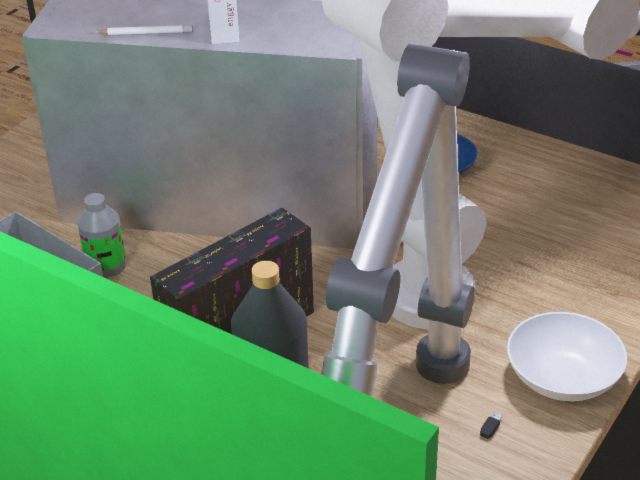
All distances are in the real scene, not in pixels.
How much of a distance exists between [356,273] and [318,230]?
2.089 feet

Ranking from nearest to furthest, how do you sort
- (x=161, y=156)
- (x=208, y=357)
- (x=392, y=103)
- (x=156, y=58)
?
(x=208, y=357) → (x=392, y=103) → (x=156, y=58) → (x=161, y=156)

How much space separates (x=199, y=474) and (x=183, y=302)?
1.453 ft

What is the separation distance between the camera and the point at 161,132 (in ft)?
5.767

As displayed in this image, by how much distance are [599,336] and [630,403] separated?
2.442 feet

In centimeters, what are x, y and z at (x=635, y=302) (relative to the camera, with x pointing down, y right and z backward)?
(9.1, 46.1, -172.1)

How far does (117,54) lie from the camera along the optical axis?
1.686 meters

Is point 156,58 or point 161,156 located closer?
point 156,58

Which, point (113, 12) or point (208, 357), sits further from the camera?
point (113, 12)

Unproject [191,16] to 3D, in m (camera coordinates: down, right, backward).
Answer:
(-0.329, -0.189, -1.734)

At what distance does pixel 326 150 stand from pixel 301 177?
0.065m

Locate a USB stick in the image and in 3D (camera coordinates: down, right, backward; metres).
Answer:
(490, 425), at (0.241, 0.221, -1.526)

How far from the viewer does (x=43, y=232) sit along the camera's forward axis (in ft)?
5.885

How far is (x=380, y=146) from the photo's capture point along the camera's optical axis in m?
2.054

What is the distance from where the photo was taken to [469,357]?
1.596 m

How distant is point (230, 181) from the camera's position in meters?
1.793

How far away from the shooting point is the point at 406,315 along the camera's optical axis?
5.506 ft

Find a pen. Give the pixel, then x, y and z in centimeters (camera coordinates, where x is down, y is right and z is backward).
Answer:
[147,30], at (-30.1, -24.7, -168.9)

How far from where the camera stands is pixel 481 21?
1.414 m
